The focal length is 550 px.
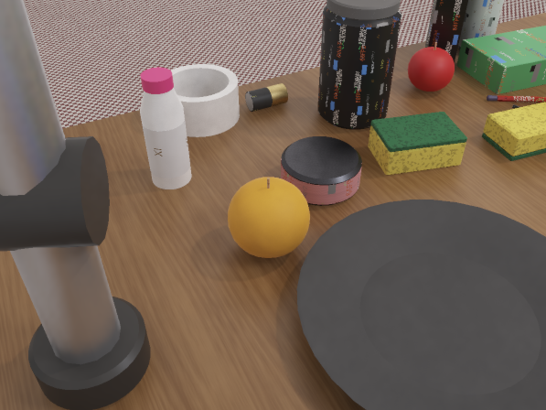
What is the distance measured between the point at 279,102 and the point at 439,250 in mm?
304

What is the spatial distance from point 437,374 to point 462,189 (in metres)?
0.240

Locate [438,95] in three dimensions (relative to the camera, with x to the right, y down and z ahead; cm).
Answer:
(22.5, -14.9, 74.1)

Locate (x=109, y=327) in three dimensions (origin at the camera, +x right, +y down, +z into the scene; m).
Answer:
(-0.113, 0.084, 0.382)

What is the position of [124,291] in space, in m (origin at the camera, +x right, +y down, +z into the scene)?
(-0.129, 0.075, 0.480)

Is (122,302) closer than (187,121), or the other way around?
(122,302)

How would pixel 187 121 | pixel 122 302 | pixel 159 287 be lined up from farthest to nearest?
pixel 187 121, pixel 159 287, pixel 122 302

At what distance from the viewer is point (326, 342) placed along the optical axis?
0.415m

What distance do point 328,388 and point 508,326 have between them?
15.9 centimetres

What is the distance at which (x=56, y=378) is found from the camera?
0.376 meters

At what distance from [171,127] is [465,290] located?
1.027 feet

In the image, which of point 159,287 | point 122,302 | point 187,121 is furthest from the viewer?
point 187,121

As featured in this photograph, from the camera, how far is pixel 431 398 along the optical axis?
392 mm

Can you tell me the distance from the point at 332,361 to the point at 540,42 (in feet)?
2.007

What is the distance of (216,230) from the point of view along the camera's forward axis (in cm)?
53.9

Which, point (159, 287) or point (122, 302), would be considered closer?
point (122, 302)

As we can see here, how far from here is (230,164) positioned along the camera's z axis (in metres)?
0.622

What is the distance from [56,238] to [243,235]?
198 millimetres

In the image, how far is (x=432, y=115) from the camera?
24.78 inches

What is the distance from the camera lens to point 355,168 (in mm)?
557

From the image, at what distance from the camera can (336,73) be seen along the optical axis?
633 millimetres

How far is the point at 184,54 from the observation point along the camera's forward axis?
2.607m
